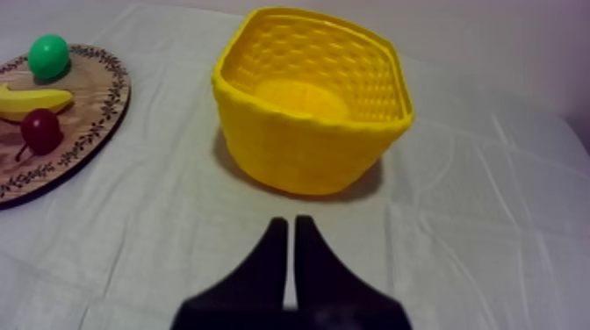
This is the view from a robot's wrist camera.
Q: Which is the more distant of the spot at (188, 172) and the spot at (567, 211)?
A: spot at (567, 211)
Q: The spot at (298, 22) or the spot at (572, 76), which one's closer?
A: spot at (298, 22)
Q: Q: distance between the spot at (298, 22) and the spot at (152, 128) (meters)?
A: 0.217
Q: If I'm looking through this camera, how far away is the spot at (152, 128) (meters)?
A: 0.351
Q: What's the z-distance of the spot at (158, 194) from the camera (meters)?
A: 0.299
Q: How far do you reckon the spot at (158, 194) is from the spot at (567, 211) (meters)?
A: 0.560
